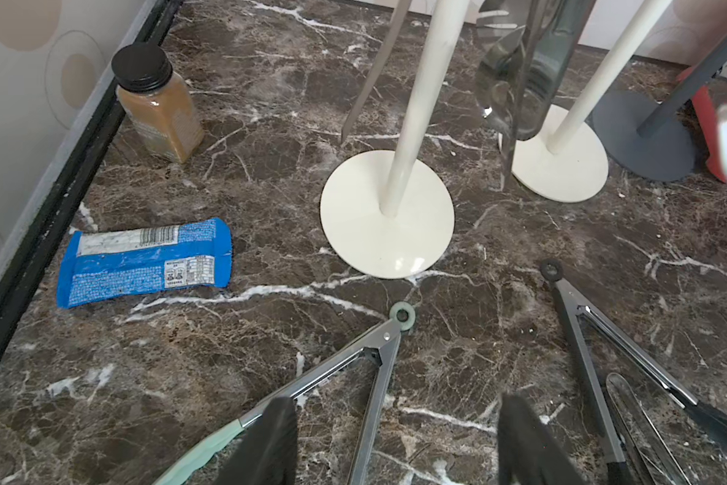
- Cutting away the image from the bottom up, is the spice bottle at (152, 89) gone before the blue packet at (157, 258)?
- No
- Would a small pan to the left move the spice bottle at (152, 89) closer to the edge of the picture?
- No
